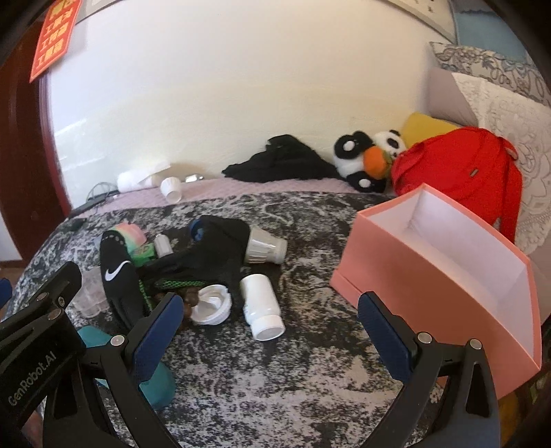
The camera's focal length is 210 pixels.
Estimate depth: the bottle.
24.0 centimeters
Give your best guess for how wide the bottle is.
4.3 centimeters
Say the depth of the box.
16.9 centimeters
